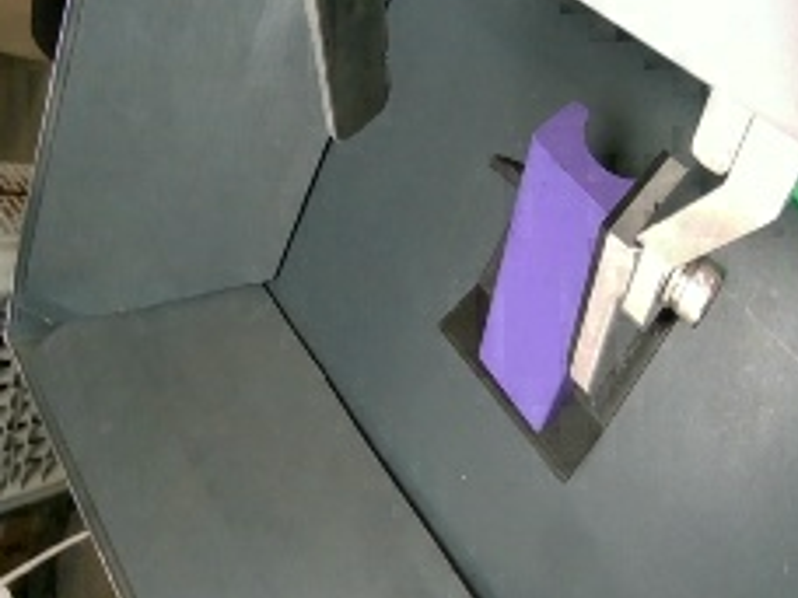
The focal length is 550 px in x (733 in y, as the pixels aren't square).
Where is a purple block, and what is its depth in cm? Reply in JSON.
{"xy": [565, 197], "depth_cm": 25.7}
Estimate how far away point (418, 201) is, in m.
0.438
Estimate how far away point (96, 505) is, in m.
0.456
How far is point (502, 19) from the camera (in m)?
0.390
